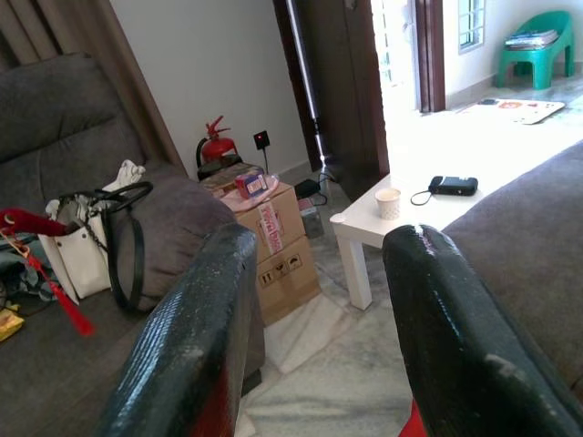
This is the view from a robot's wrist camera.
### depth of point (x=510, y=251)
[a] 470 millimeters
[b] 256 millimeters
a

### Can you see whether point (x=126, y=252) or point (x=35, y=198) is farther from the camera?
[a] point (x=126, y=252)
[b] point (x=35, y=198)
b

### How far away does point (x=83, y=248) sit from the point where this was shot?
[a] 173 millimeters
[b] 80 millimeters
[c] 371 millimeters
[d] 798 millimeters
d

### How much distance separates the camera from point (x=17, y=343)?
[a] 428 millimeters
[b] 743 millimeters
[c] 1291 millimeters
b

